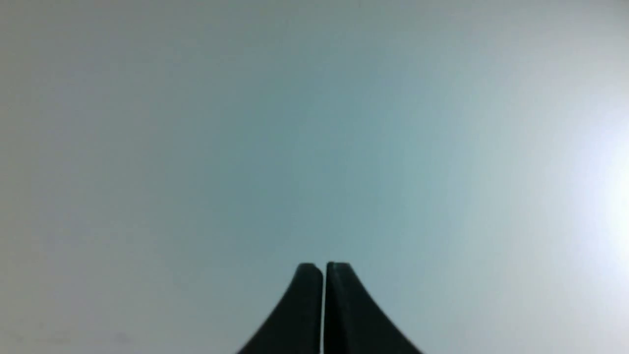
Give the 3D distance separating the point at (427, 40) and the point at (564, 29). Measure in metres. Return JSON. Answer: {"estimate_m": 0.098}
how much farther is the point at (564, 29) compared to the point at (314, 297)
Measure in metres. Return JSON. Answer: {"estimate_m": 0.215}
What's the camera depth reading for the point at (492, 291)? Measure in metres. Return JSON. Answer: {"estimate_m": 0.305}
